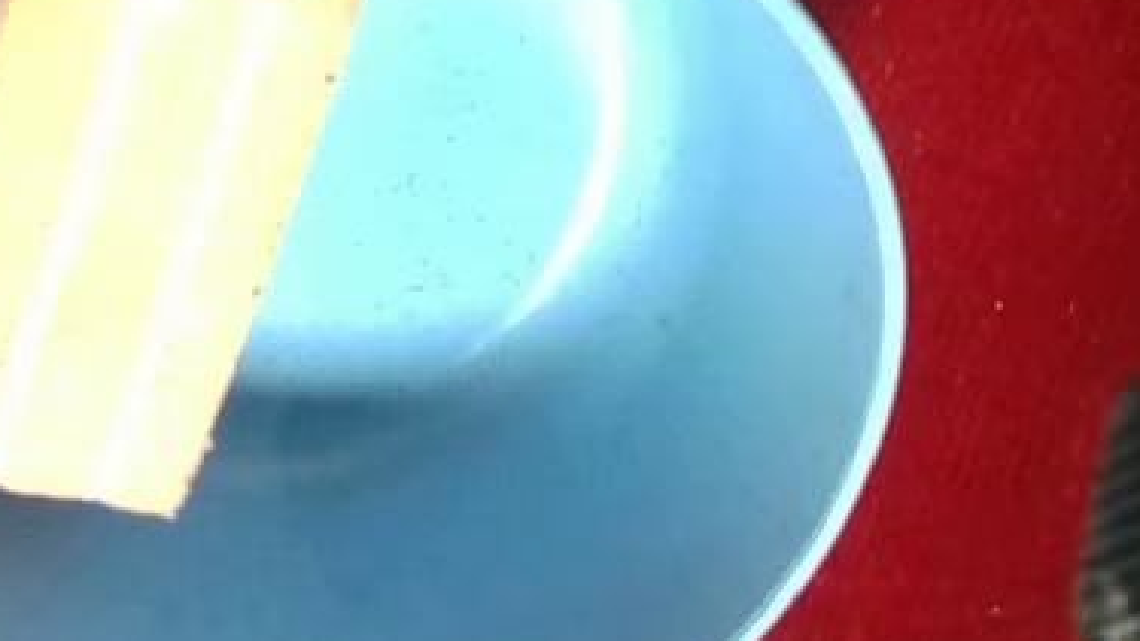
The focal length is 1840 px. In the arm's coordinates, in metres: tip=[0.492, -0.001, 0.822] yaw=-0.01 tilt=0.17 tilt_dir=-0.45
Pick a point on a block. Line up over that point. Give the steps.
Block: at (123, 189)
Where the gripper would land: (296, 74)
Offset right in the picture ≈ -0.018 m
Offset up in the picture ≈ -0.011 m
Picture right, in the arm's axes = (cos(yaw), sin(yaw)) = (cos(-0.01), sin(-0.01)) = (1.000, -0.010)
Picture up, in the arm's axes = (-sin(yaw), cos(yaw)) = (0.010, 1.000)
Move = offset right × picture right + offset up × picture up = -0.018 × (1.000, -0.010) + (-0.011) × (0.010, 1.000) = (-0.018, -0.011) m
Target = tip + move = (0.492, -0.001) + (-0.018, -0.011) = (0.474, -0.012) m
Distance to move = √((-0.018)² + (-0.011)²) = 0.021 m
Already lined up (within 0.02 m)? 0.021 ≥ 0.02, so no
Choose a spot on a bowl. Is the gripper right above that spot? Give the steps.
Bowl: at (807, 238)
Where the gripper would land: (296, 74)
Offset right in the picture ≈ 0.050 m
Offset up in the picture ≈ -0.017 m
Picture right, in the arm's axes = (cos(yaw), sin(yaw)) = (cos(-0.01), sin(-0.01)) = (1.000, -0.010)
Picture up, in the arm's axes = (-sin(yaw), cos(yaw)) = (0.010, 1.000)
Move = offset right × picture right + offset up × picture up = 0.050 × (1.000, -0.010) + (-0.017) × (0.010, 1.000) = (0.050, -0.018) m
Target = tip + move = (0.492, -0.001) + (0.050, -0.018) = (0.542, -0.019) m
Distance to move = √(0.050² + (-0.018)²) = 0.053 m
Lined up (within 0.02 m)? 0.053 ≥ 0.02, so no
